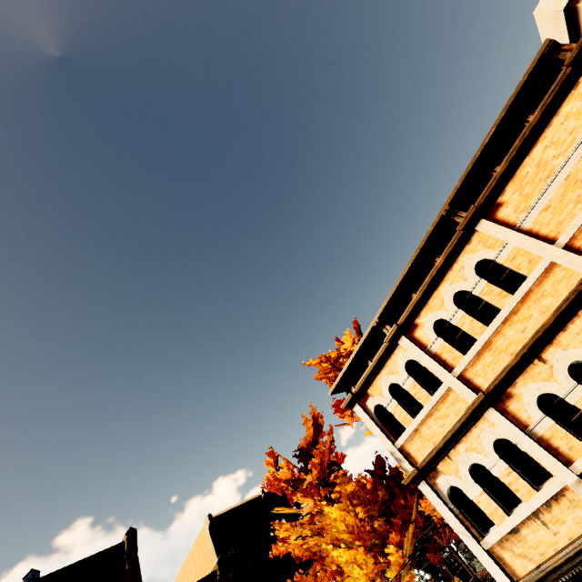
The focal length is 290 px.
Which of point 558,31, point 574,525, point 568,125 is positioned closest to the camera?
point 574,525

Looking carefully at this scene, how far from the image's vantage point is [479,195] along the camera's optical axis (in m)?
7.87

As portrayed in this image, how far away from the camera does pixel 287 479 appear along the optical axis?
10094mm

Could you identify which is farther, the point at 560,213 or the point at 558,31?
the point at 558,31

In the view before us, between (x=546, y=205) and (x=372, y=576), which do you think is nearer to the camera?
(x=546, y=205)

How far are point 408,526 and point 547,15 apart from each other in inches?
578

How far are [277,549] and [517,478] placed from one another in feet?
27.9

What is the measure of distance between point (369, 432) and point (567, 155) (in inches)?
675

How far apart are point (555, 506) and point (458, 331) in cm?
414

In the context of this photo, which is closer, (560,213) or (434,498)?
(560,213)

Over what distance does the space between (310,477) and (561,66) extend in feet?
42.2

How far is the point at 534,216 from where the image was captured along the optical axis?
22.9 ft

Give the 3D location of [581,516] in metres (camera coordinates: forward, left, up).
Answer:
(6.05, -6.05, -4.70)

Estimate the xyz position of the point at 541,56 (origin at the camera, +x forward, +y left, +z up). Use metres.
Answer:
(6.83, -5.88, 5.49)

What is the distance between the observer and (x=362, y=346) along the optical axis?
33.0 feet

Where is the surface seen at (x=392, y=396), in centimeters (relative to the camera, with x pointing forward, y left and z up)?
(939, -327, -342)

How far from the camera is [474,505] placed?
7637 mm

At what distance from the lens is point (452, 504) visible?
7.85 metres

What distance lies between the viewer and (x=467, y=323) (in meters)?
7.89

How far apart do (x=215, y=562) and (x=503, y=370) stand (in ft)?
79.5

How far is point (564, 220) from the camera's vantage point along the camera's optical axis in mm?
6574

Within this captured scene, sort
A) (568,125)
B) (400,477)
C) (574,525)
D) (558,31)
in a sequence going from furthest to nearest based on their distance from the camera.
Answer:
(400,477) → (558,31) → (568,125) → (574,525)

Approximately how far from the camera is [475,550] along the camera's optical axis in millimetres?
7273
